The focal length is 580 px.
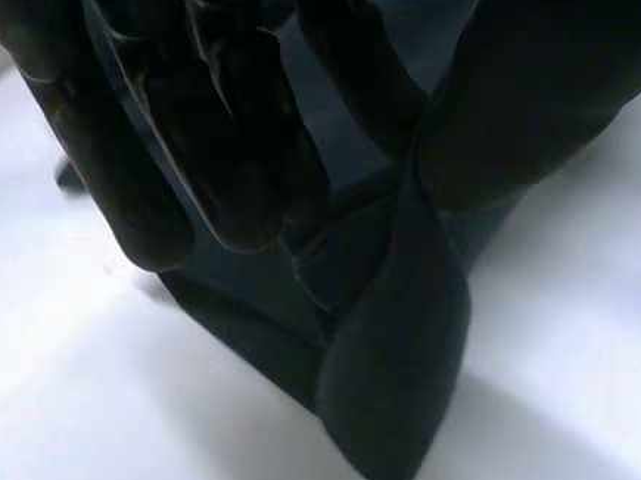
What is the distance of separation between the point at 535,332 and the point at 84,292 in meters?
0.224

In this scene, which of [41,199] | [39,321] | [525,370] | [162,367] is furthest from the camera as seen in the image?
[41,199]

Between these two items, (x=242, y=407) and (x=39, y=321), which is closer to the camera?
(x=242, y=407)

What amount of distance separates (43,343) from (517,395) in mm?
227

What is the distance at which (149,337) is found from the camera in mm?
262

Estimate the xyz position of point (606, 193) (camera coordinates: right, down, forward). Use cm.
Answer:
(11.5, -1.9, 23.6)

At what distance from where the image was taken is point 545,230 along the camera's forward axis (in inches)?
9.10

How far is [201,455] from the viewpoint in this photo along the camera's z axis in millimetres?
212

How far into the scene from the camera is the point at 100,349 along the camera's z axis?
0.269m

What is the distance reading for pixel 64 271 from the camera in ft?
1.063

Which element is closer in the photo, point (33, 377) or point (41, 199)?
point (33, 377)

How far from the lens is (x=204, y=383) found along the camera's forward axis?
0.235 metres

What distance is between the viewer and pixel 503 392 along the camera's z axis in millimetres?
194

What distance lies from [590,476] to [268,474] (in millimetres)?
102

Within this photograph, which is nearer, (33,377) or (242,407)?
(242,407)

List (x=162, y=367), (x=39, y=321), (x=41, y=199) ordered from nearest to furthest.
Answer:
(x=162, y=367), (x=39, y=321), (x=41, y=199)

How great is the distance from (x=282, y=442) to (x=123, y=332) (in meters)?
0.109

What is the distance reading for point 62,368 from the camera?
0.268m

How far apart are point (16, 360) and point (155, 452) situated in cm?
11.3

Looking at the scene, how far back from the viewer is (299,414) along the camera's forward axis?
211mm

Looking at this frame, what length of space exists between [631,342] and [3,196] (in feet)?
1.395

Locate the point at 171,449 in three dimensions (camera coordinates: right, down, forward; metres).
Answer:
(-0.057, 0.081, 0.218)

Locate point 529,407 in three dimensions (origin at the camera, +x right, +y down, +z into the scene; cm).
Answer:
(6.8, 5.5, 18.9)
